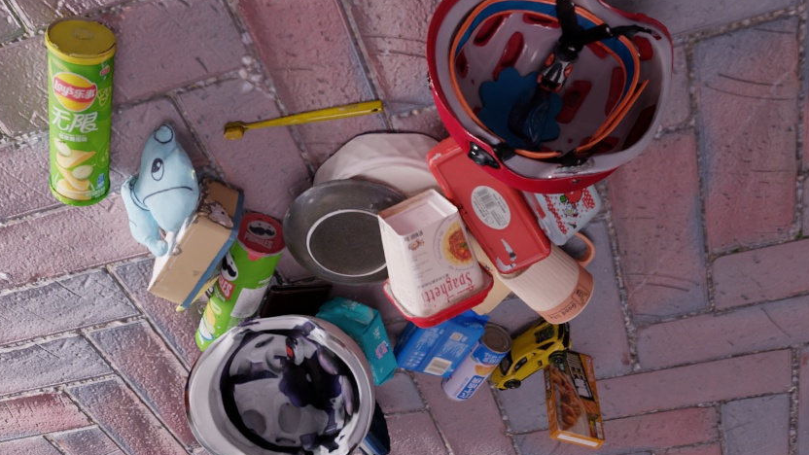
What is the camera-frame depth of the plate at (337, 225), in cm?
110.0
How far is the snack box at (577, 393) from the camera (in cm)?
129.1
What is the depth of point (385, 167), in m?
1.08
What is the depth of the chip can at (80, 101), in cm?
100.6
